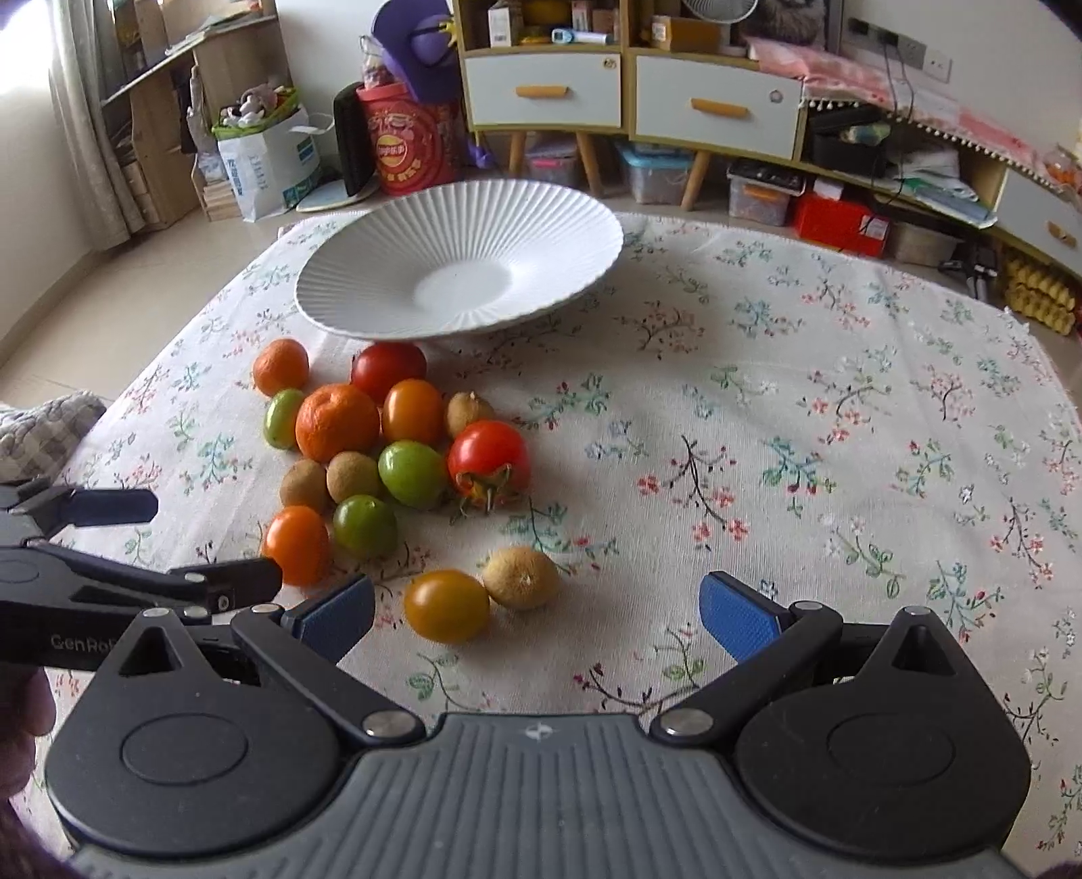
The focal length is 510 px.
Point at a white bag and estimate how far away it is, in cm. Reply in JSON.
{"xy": [271, 163], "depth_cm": 114.7}
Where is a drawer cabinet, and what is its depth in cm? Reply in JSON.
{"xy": [644, 95], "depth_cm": 84.2}
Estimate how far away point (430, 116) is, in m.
1.070
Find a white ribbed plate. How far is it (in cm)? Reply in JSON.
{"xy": [379, 271], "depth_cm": 31.5}
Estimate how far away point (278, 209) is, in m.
1.293
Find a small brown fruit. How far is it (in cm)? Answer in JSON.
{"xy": [521, 577], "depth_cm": 17.2}
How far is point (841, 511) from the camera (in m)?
0.199
